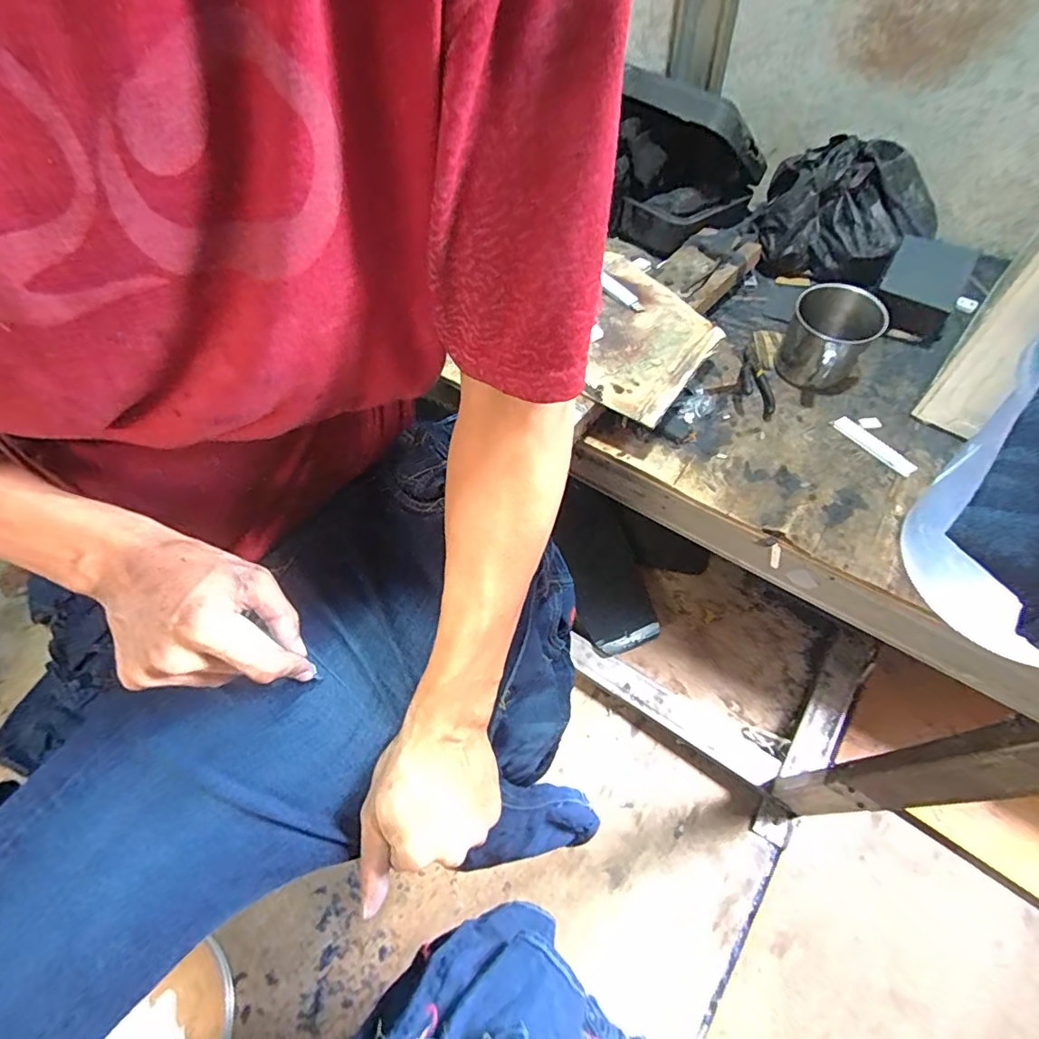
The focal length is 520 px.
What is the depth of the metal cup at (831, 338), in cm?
53.2
